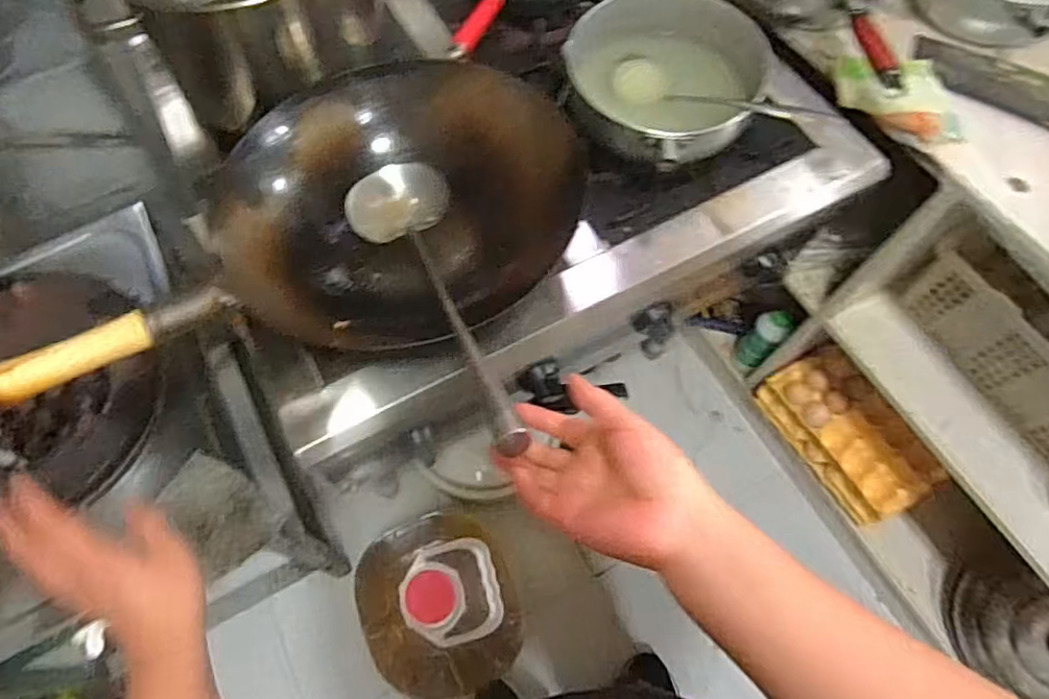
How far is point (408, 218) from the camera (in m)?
0.542
